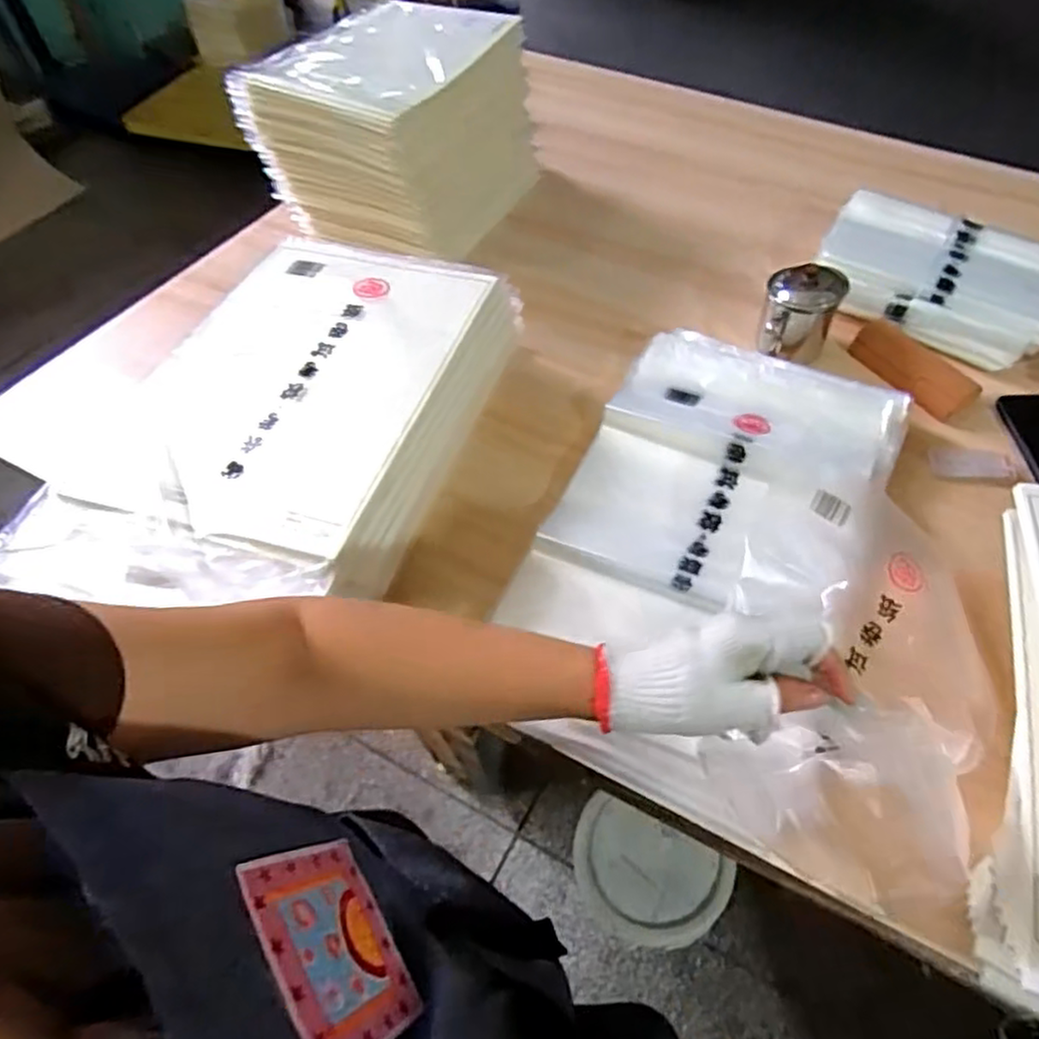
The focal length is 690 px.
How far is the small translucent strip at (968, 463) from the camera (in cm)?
78.0
